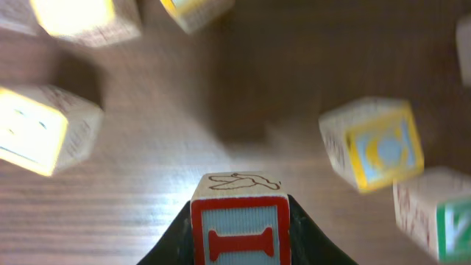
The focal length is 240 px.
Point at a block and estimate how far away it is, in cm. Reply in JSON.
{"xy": [239, 199], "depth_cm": 6.8}
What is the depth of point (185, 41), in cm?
12.2
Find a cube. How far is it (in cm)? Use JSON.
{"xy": [49, 118], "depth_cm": 10.0}
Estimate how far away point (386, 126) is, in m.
0.10
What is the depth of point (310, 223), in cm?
7.0
